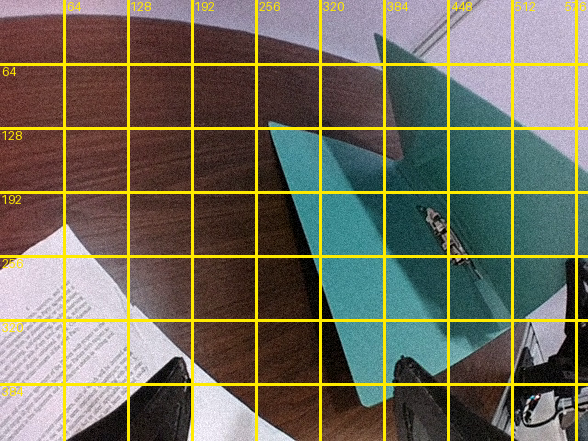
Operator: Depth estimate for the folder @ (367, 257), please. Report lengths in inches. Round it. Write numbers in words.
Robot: twelve inches
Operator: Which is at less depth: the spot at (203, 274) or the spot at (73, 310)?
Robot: the spot at (73, 310)
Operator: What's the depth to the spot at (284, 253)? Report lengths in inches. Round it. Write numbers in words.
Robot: eleven inches
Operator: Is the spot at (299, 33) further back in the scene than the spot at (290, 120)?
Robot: yes
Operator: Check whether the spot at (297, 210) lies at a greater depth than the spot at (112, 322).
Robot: yes
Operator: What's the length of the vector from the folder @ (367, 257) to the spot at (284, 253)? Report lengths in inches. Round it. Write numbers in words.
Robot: four inches
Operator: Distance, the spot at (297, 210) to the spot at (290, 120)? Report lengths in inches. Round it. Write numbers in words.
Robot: five inches
